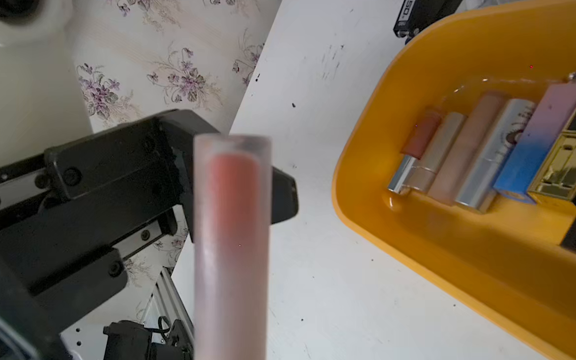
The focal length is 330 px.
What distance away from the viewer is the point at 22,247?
0.108 meters

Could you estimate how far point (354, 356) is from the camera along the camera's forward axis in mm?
300

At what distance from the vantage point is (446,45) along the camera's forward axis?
0.964 feet

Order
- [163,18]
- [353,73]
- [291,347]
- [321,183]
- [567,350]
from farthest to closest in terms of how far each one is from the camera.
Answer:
[163,18]
[353,73]
[321,183]
[291,347]
[567,350]

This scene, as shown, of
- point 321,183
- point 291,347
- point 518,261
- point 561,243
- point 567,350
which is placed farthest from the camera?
point 321,183

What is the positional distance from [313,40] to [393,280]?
40.1 centimetres

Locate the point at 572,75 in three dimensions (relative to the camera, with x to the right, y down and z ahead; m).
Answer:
(0.174, -0.059, 0.255)

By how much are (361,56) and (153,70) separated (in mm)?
461

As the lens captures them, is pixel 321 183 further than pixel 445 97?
Yes

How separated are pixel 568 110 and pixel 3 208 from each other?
31.0 centimetres

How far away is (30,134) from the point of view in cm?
12.4

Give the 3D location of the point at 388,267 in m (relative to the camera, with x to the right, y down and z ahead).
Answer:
(0.086, 0.074, 0.312)

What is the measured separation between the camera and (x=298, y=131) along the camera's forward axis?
0.514 meters

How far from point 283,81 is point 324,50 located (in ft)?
0.315

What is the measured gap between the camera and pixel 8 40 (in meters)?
0.111

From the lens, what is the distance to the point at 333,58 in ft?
1.675

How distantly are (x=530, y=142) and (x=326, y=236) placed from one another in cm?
19.2

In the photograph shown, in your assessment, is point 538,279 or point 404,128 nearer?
point 538,279

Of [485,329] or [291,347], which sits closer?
[485,329]

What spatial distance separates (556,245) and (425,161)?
3.90 inches

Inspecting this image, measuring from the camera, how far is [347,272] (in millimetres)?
343

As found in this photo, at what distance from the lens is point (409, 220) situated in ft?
1.023

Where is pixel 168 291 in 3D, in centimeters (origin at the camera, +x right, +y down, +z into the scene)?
(-26.2, 23.0, 67.7)
